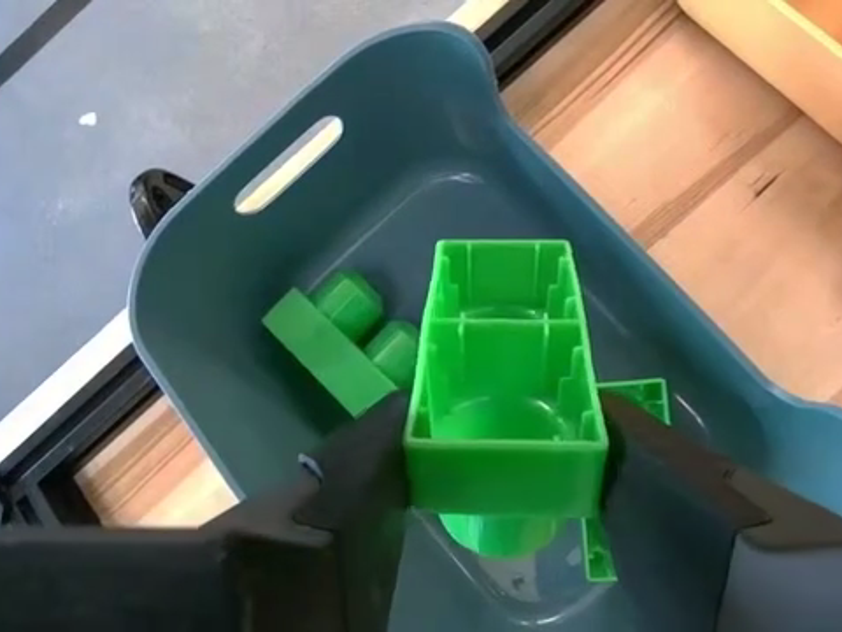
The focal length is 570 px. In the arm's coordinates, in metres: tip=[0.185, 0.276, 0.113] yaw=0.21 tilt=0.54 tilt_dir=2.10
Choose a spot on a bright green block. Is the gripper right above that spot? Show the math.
Bright green block: pixel (504, 395)
Where the gripper would land: (507, 420)
Error right in the picture ≈ 0.000 m
Error up in the picture ≈ 0.004 m
Picture right, in the arm's axes = (cos(yaw), sin(yaw)) = (cos(0.21), sin(0.21)) = (0.978, 0.208)
Picture up, in the arm's axes = (-sin(yaw), cos(yaw)) = (-0.208, 0.978)
Move = error right × picture right + error up × picture up = 0.000 × (0.978, 0.208) + 0.004 × (-0.208, 0.978) = (-0.001, 0.004) m
Goal = tip + move = (0.185, 0.276) + (-0.001, 0.004) = (0.184, 0.280) m
Distance to move = √((-0.001)² + 0.004²) = 0.004 m
Lined up (within 0.02 m)? 0.004 < 0.02, so yes
